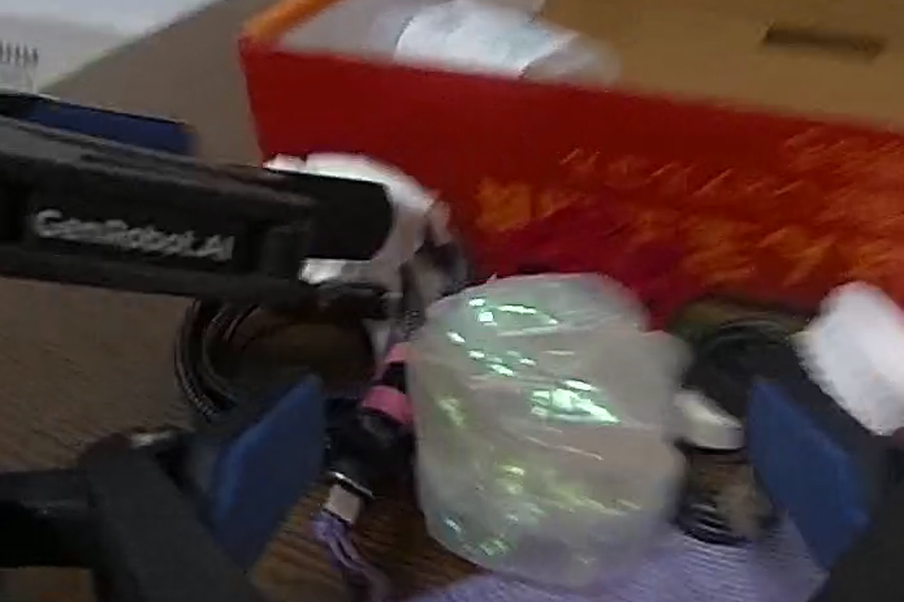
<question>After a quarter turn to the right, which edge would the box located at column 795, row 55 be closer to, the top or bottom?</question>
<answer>bottom</answer>
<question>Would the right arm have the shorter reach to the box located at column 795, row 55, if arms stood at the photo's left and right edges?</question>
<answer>yes</answer>
